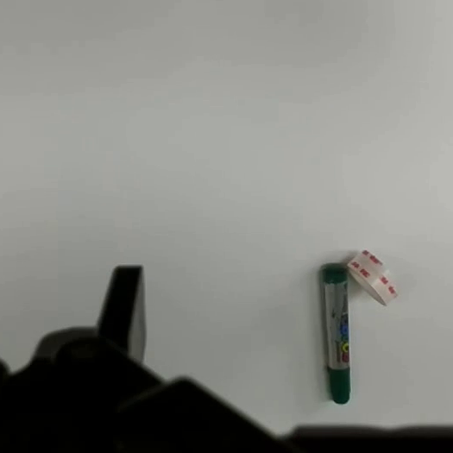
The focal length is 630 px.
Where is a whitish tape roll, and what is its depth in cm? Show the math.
Location: (366, 267)
Edge pixels: (355, 257), (395, 297)
Apparent size = √((395 - 355)² + (297 - 257)²) = 57 px
True size ≈ 4.3 cm
Distance from the camera = focal length · true size / apparent size = 630 · 4.3 / 57 = 47.5 cm
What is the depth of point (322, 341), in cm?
52.7
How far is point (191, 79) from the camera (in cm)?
46.6
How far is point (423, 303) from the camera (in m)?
0.54
